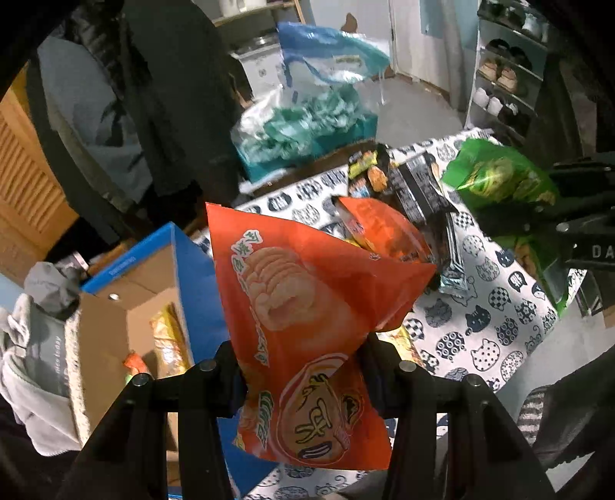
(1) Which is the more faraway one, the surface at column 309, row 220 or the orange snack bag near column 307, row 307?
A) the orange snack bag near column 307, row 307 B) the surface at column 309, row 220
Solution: B
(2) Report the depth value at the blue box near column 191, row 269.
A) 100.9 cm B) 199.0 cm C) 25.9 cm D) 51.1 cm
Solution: C
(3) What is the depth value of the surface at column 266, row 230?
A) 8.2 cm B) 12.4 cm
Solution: A
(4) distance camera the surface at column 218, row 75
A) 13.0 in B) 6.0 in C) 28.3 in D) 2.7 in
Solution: A
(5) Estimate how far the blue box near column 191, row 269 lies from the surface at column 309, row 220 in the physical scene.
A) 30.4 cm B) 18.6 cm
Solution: B
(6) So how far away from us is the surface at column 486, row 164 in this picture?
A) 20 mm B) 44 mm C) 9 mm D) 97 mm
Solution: D
